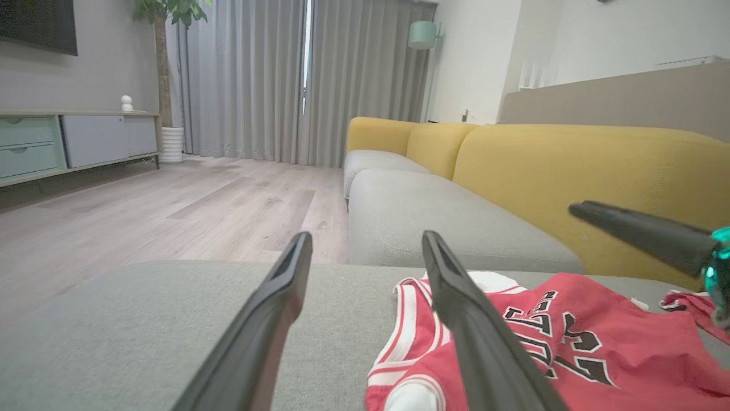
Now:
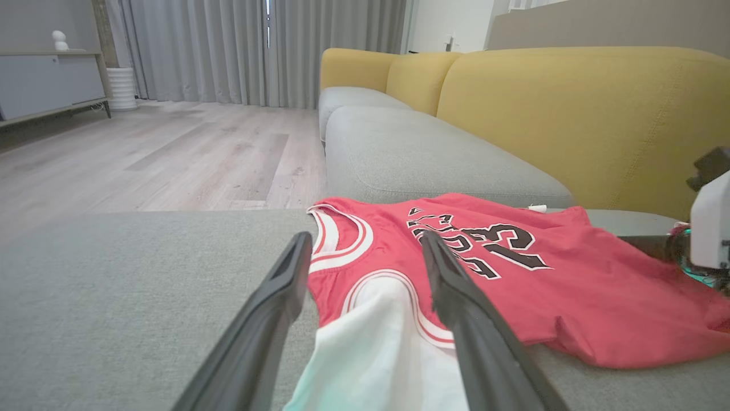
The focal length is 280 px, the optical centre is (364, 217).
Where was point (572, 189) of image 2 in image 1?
[581, 254]
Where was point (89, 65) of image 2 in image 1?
[147, 125]
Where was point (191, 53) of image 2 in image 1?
[235, 117]
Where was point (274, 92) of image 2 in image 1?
[304, 152]
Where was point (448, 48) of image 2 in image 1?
[464, 119]
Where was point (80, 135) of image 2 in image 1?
[131, 183]
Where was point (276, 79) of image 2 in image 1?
[307, 140]
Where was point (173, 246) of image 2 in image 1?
[231, 291]
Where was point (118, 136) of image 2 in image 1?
[164, 186]
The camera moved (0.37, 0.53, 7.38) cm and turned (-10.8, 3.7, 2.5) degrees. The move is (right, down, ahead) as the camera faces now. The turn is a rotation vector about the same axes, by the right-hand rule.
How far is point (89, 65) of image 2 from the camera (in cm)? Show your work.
Same point in image 1: (147, 125)
Lens distortion: too large to triangulate
Depth: about 190.1 cm
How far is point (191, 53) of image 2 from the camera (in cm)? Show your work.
Same point in image 1: (235, 117)
Lens distortion: small
With the camera's turn undone = (235, 117) rotated by (10.8, -3.7, -2.5) degrees = (193, 55)
Parallax in x = 193 - 191 = 2 px, too small to triangulate
Depth: about 292.7 cm
